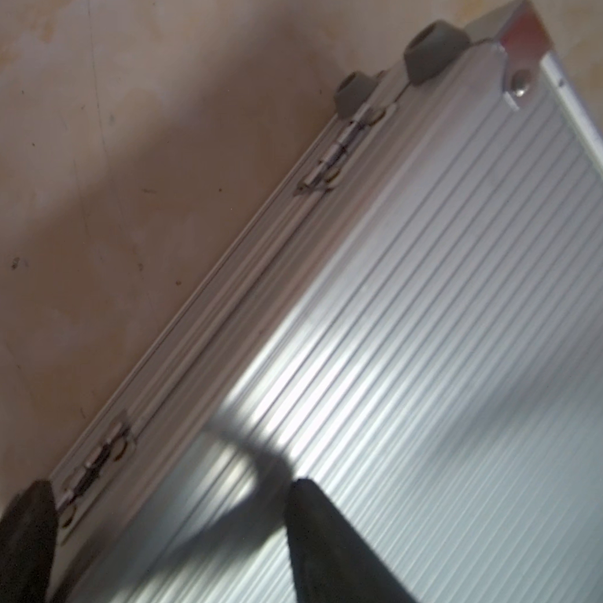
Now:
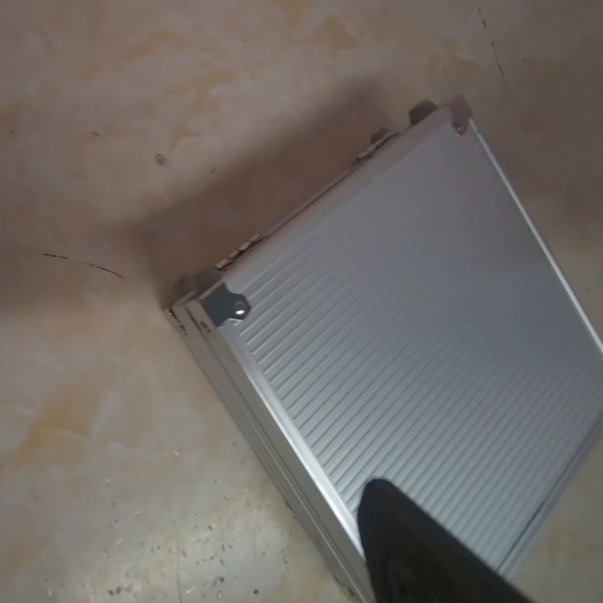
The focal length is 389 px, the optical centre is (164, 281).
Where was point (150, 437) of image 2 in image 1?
out of view
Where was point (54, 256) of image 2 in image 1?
out of view
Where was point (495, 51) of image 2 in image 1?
out of view
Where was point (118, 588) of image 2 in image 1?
out of view
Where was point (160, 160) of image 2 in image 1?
out of view
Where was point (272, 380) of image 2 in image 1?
out of view
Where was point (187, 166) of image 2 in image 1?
out of view
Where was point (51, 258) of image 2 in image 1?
out of view
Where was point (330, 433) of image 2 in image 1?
out of view
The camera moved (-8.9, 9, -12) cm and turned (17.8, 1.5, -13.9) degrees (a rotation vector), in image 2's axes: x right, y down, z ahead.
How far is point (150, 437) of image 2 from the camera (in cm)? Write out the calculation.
Match in image 1: out of view, so can't triangulate
Depth ≈ 21.9 cm
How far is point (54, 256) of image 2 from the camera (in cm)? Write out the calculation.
Match in image 1: out of view, so can't triangulate
Depth ≈ 21.7 cm
